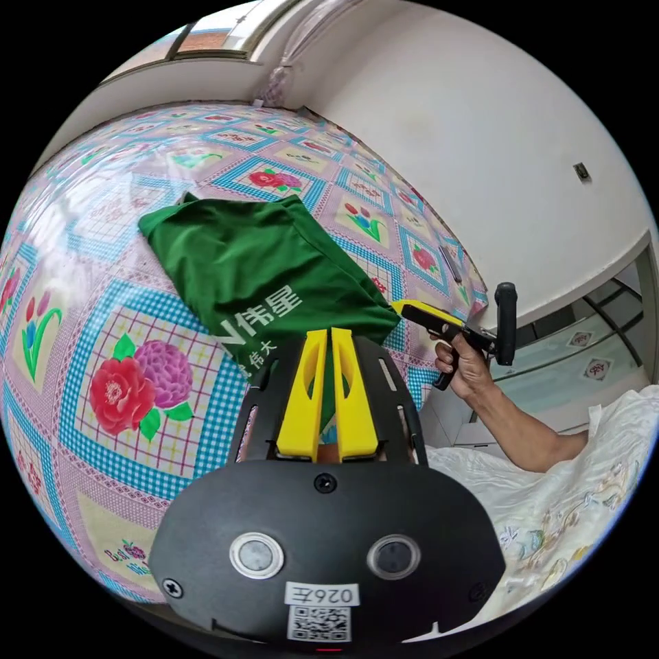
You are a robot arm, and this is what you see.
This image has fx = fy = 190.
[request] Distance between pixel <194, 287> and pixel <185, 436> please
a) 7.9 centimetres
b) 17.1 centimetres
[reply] b
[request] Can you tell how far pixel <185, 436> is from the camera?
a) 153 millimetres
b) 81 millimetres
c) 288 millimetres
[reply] a
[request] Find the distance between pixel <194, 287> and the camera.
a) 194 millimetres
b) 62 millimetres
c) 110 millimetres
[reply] a
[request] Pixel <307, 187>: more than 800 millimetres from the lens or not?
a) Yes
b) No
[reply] b
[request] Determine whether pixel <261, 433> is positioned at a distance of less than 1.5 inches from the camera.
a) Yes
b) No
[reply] b
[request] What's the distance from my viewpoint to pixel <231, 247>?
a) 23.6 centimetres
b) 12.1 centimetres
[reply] a
